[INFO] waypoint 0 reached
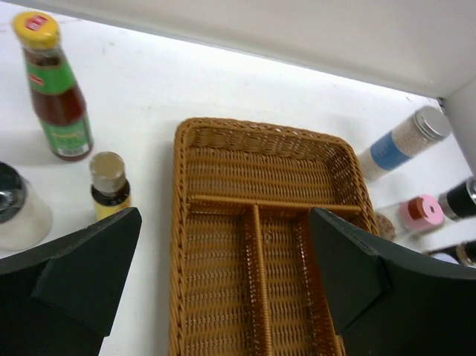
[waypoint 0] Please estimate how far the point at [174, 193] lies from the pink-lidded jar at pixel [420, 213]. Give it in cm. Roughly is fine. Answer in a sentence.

The distance separating the point at [174, 193] and the pink-lidded jar at pixel [420, 213] is roughly 34 cm.

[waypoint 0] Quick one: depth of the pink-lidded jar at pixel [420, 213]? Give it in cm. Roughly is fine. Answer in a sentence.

The range from the camera to the pink-lidded jar at pixel [420, 213] is 40 cm.

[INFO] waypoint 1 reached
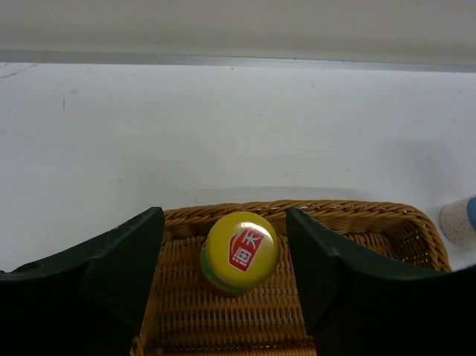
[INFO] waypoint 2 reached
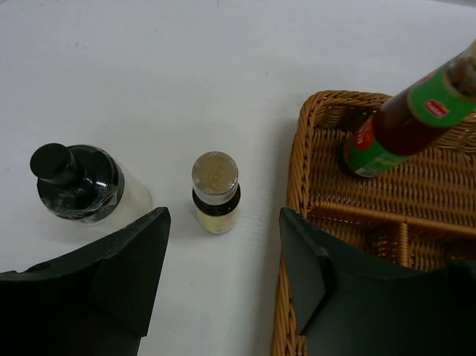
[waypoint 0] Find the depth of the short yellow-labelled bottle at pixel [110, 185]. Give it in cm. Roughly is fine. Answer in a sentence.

The depth at the short yellow-labelled bottle at pixel [110, 185] is 25 cm.

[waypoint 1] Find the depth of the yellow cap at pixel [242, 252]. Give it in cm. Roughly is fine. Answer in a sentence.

The depth at the yellow cap at pixel [242, 252] is 13 cm.

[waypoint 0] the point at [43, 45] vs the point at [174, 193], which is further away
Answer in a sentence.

Of the point at [43, 45] and the point at [174, 193], the one with the larger depth is the point at [174, 193].

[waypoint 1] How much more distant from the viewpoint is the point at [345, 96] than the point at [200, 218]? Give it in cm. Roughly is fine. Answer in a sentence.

Behind the point at [200, 218], at a greater camera distance, sits the point at [345, 96], by 14 cm.

